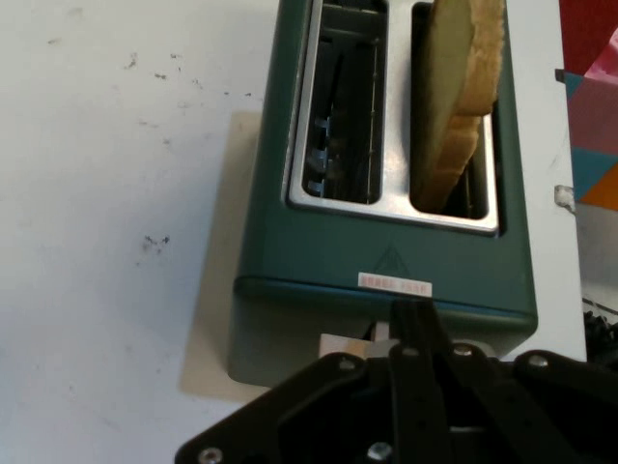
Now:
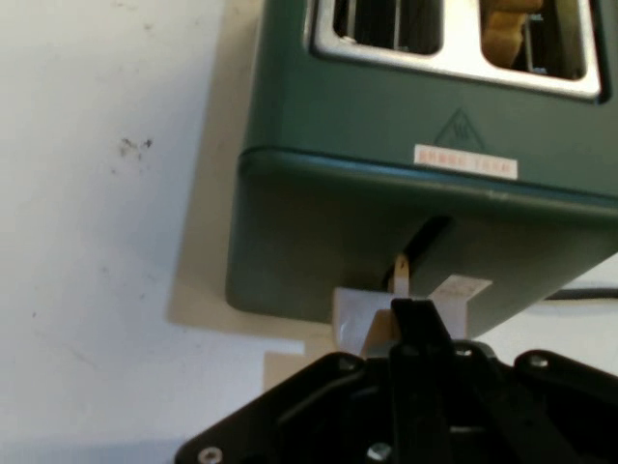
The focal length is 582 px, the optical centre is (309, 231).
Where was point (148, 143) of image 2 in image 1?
[166, 240]
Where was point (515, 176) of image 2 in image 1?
[430, 294]
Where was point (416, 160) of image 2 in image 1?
[359, 284]
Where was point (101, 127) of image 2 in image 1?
[128, 226]
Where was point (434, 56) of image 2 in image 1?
[374, 204]
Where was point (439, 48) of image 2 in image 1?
[379, 198]
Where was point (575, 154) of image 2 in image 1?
[475, 276]
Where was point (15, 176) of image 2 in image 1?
[58, 269]
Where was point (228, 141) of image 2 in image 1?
[232, 236]
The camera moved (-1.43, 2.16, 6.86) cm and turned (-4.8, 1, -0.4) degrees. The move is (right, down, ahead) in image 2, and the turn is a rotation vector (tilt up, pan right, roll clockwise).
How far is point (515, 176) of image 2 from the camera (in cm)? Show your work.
In image 1: (430, 294)
Lens distortion: small
Corrected for the turn = (430, 294) rotated by (4.8, -1, 0.4) degrees = (419, 246)
Shift in x = 419 - 515 = -96 px
Pixels from centre = 419 - 309 = 110 px
Depth = (focal length * move right - pixels from centre * move ahead) / shift = (582 * (-1.43) - 110 * 6.86) / (-96) = (-832.26 - 754.6) / (-96) = -1586.86 / (-96) = 16.5 cm
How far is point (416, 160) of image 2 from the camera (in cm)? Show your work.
In image 1: (359, 284)
Lens distortion: small
Corrected for the turn = (359, 284) rotated by (4.8, -1, 0.4) degrees = (348, 235)
Shift in y = 235 - 160 = 75 px
Pixels from centre = 235 - 231 = 4 px
Depth = (focal length * move down - pixels from centre * move ahead) / shift = (582 * 2.16 - 4 * 6.86) / 75 = (1257.12 - 27.44) / 75 = 1229.68 / 75 = 16.4 cm
